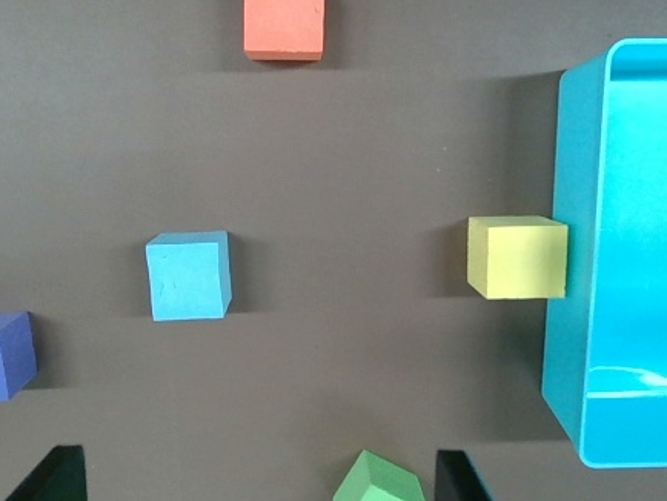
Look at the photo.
Question: Any idea how far the spot at pixel <404, 355> is from the spot at pixel <69, 225>? [centimetres]
Answer: 33

Question: Estimate the distance between the camera and the spot at pixel <475, 134>. [centimetres]
Answer: 52

Question: Need depth of the spot at pixel <69, 225> from the camera. [centimetres]
Answer: 52

Question: Next, the distance between the spot at pixel <169, 431> and the spot at pixel <378, 334>. [centimetres]
Answer: 22

